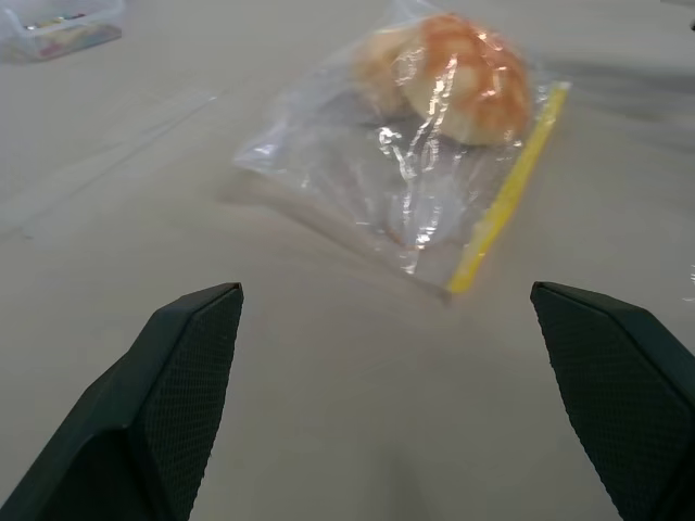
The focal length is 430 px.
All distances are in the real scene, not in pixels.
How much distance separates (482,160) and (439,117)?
0.036 metres

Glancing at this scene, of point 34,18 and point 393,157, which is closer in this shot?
point 393,157

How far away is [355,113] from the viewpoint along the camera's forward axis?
9.56 inches

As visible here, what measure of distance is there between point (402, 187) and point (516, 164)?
0.064m

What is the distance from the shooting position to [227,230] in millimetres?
195

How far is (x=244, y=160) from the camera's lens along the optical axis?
22.4 centimetres

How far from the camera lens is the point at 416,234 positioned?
194mm

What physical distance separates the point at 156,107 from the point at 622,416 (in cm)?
27.4

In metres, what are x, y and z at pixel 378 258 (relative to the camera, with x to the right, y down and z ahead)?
(0.013, -0.001, 0.186)

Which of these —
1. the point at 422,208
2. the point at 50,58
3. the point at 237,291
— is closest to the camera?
the point at 237,291

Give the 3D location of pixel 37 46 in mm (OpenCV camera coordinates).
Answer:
(-236, -165, 321)

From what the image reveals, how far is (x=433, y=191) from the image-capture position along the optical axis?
0.688ft

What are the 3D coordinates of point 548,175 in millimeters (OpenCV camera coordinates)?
(104, -45, 220)

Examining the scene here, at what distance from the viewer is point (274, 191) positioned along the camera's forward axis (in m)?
0.210

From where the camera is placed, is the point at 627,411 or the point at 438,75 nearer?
the point at 627,411

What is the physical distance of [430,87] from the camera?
0.243m

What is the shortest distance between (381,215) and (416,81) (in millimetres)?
97

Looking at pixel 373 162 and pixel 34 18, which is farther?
pixel 34 18

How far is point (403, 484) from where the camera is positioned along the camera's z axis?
121 mm

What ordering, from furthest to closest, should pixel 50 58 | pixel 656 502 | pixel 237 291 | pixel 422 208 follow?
1. pixel 50 58
2. pixel 422 208
3. pixel 237 291
4. pixel 656 502

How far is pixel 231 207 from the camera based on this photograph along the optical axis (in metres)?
0.204

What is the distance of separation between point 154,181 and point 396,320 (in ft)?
0.464
